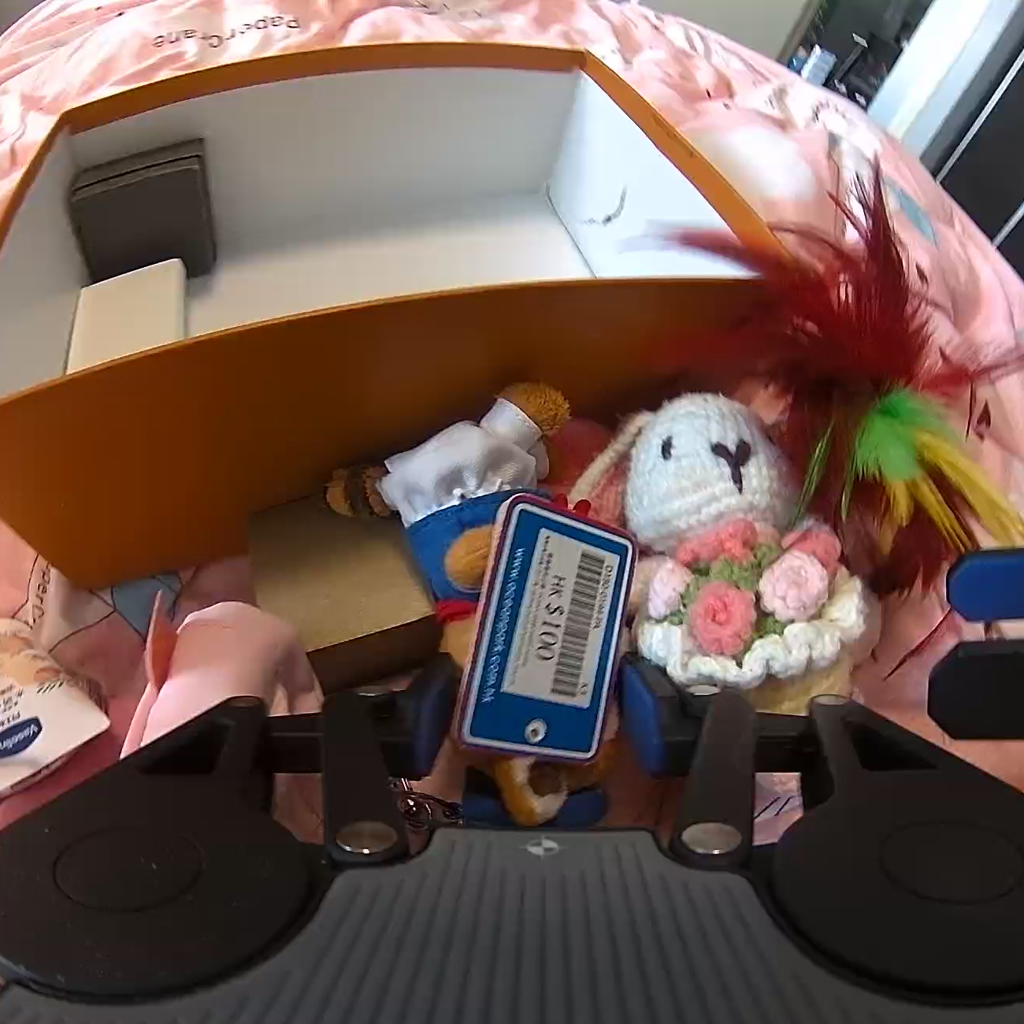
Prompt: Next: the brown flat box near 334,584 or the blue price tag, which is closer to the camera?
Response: the blue price tag

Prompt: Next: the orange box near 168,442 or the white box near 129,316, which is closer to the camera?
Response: the orange box

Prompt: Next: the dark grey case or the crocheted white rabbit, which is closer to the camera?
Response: the crocheted white rabbit

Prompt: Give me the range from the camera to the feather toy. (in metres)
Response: 0.156 meters

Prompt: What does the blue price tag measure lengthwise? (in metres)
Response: 0.060 meters

